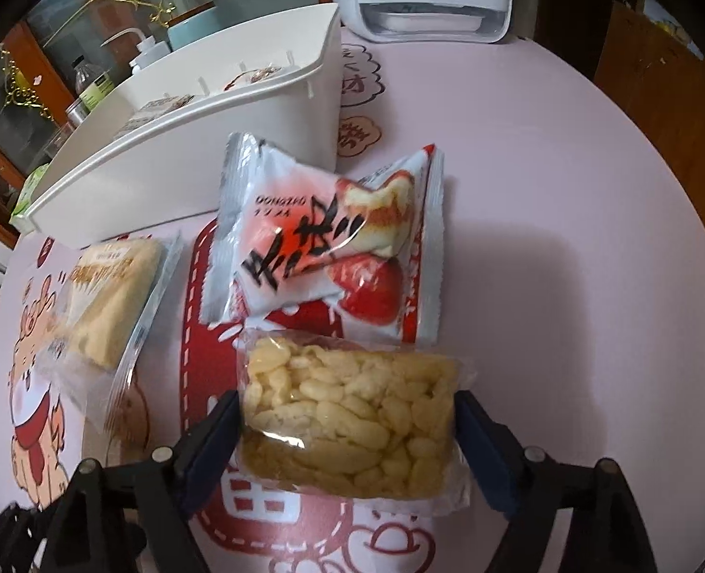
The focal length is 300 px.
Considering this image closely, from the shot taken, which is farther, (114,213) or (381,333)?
(114,213)

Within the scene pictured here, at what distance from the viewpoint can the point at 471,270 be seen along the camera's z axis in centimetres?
14.7

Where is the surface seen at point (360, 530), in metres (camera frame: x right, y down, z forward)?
(0.004, 0.109, 0.099)

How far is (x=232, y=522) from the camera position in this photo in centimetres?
10.3

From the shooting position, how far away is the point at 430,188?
0.130 meters

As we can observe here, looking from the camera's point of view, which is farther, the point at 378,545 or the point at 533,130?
the point at 533,130

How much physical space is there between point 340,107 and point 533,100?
0.208 meters

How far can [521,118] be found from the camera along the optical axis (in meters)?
0.207

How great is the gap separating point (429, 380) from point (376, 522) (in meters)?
0.074

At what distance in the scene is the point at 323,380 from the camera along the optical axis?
0.098 metres

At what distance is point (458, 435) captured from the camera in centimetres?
9.1

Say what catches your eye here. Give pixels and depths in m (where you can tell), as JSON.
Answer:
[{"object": "white-and-red strawberry cake packet", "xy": [327, 251], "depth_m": 0.109}, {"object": "pink cloth", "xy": [562, 222], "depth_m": 0.155}, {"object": "white appliance", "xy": [423, 6]}, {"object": "clear-wrapped puffed rice cake", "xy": [351, 424]}]

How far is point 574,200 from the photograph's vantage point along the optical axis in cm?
16.2

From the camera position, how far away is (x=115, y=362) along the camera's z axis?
0.131m

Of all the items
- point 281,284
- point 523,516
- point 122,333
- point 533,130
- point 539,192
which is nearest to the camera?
point 523,516

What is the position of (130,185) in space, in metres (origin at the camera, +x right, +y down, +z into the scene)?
(-0.146, -0.071, 0.146)

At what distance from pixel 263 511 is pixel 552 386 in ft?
0.511

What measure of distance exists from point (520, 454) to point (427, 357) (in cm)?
4.9
